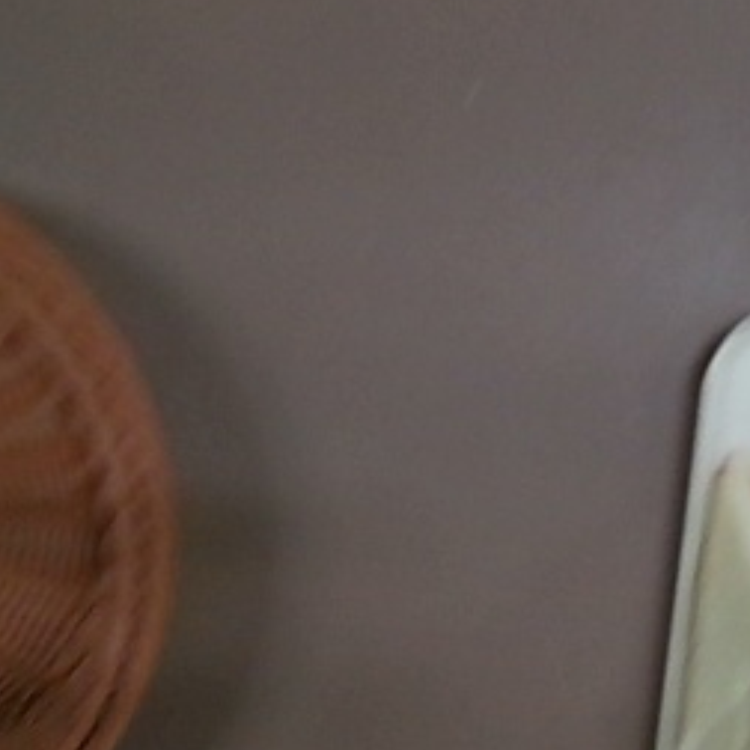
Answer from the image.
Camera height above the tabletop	488 millimeters
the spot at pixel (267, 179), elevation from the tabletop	0 millimeters
